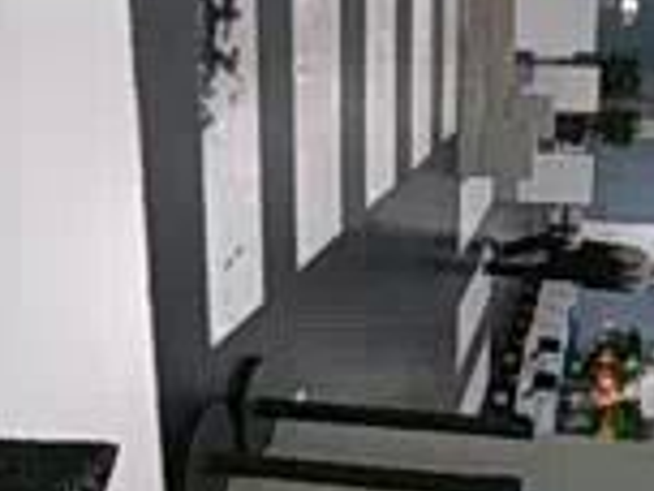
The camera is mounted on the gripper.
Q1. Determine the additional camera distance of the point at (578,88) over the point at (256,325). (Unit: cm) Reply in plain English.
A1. That's about 884 cm.

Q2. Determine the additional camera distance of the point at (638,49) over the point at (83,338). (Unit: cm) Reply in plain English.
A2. That's about 1128 cm.

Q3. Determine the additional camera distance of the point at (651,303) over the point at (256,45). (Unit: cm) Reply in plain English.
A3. That's about 930 cm.

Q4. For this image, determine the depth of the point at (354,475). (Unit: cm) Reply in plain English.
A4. The point at (354,475) sits about 250 cm away.

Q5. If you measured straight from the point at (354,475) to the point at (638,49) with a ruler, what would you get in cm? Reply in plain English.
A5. The distance is about 1073 cm.

